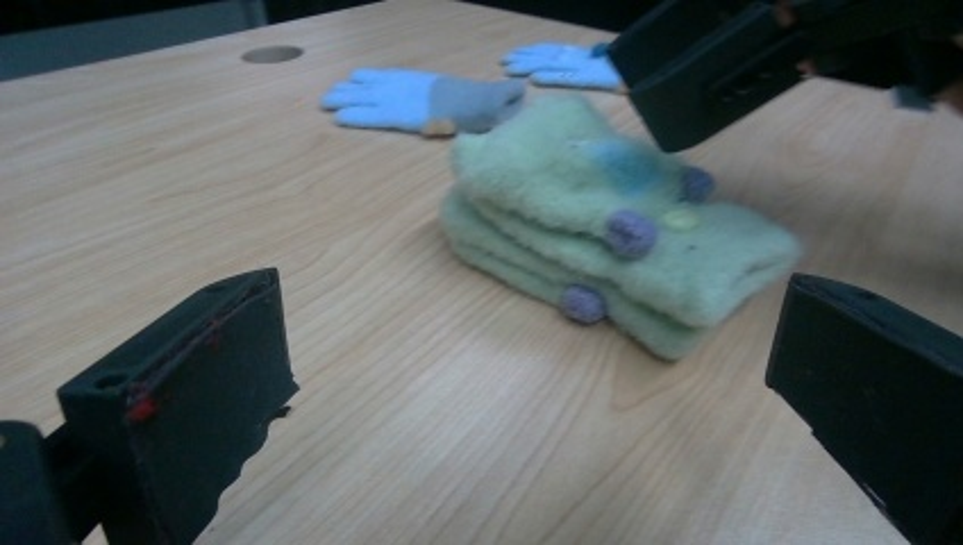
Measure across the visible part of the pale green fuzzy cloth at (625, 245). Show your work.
True size ≈ 10.7 cm
Edges: (458, 136), (728, 312)
Apparent size = √((728 − 458)² + (312 − 136)²) = 322 px
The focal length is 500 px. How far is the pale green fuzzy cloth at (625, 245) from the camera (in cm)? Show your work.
Distance from the camera = focal length × true size / apparent size = 500 × 10.7 / 322 = 16.6 cm
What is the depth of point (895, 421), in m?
0.068
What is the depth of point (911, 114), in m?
0.330
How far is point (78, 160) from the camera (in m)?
0.266
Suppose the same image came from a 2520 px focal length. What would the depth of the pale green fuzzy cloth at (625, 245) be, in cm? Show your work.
Distance from the camera = focal length × true size / apparent size = 2520 × 10.7 / 322 = 83.7 cm
